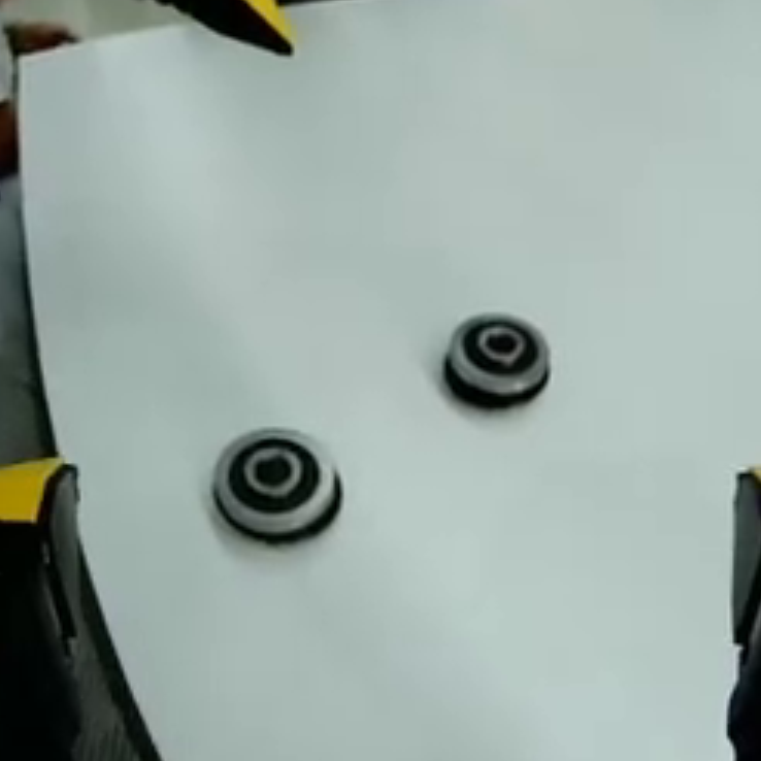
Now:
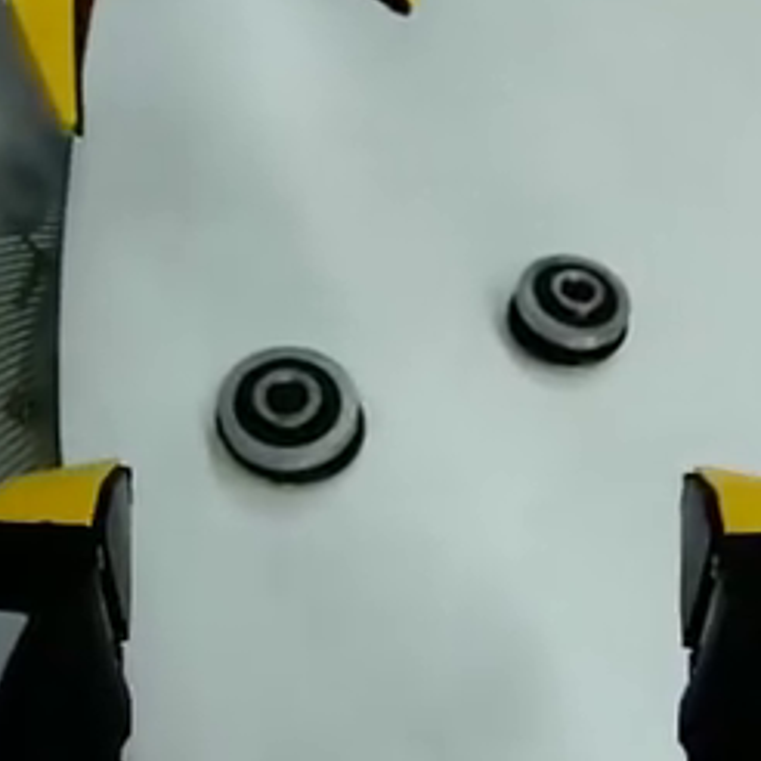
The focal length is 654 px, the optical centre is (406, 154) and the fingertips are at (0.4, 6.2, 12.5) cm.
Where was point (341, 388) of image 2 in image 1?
[318, 459]
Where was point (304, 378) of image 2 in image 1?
[285, 454]
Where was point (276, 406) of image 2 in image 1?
[265, 479]
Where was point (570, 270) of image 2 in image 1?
[493, 327]
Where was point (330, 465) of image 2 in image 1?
[316, 525]
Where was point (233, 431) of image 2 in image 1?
[229, 503]
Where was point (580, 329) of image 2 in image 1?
[507, 376]
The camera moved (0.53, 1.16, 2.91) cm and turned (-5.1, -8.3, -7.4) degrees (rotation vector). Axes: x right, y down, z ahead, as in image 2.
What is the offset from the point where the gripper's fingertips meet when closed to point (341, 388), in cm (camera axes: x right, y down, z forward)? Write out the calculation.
In image 1: (318, 459)
Lens distortion: too large to triangulate
Depth ≈ 18.3 cm
Right of the camera ≈ -1.9 cm
Down from the camera ≈ 6.9 cm
Offset = (right, down, depth) - fingertips = (-1.9, 6.9, 18.3) - (0.4, 6.2, 12.5) = (-2.3, 0.7, 5.8) cm
Between the fingers? no
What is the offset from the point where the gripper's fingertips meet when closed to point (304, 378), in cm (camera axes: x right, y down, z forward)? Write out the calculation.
In image 1: (285, 454)
Lens distortion: too large to triangulate
Depth ≈ 18.3 cm
Right of the camera ≈ -3.0 cm
Down from the camera ≈ 6.6 cm
Offset = (right, down, depth) - fingertips = (-3.0, 6.6, 18.3) - (0.4, 6.2, 12.5) = (-3.4, 0.4, 5.8) cm
Between the fingers? no
